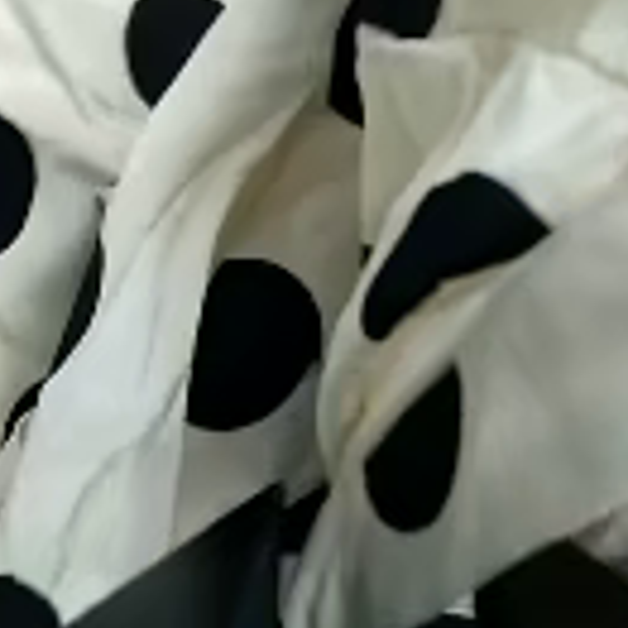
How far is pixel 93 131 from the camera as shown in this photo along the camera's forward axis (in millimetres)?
201

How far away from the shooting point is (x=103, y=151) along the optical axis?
0.201 m

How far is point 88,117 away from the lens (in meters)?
0.200

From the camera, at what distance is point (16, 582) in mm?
137

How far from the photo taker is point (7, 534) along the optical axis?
0.456ft

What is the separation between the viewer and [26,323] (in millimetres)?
193

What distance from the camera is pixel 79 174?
19.9 cm

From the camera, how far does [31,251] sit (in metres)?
0.194
